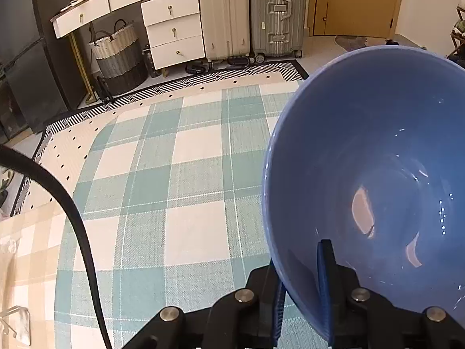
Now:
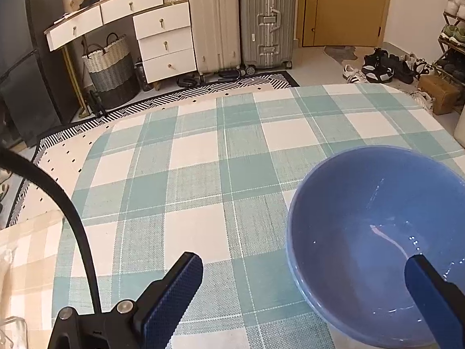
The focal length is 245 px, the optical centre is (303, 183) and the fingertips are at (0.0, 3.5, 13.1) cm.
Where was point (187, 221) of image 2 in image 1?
[188, 218]
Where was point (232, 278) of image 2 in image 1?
[231, 277]
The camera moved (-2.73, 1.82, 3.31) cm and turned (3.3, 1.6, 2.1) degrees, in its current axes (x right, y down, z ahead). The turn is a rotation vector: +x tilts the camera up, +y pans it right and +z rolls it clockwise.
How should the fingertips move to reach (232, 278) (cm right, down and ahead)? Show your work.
Match in image 1: (231, 277)
Lens distortion: too large to triangulate
Depth by eye: about 27.6 cm
Right of the camera: about -8.7 cm
Down from the camera: about 11.6 cm
From the fingertips = (right, down, depth) - fingertips = (-8.7, 11.6, 27.6) - (0.0, 3.5, 13.1) = (-8.7, 8.1, 14.5) cm
Between the fingers? no
